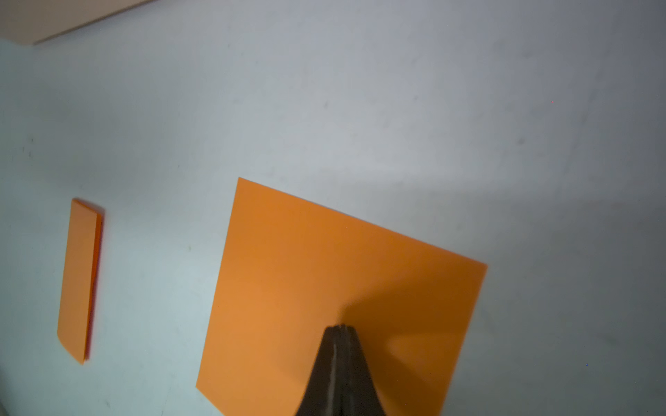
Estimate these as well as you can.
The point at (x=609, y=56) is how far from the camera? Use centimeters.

6.4 cm.

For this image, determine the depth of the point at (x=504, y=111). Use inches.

Roughly 2.9 in from the viewpoint.

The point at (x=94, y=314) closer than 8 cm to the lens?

No

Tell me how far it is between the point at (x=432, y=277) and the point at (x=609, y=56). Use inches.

It's about 3.0 in.

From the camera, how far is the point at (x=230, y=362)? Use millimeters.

Looks like 123 mm.

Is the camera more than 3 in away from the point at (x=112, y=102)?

Yes

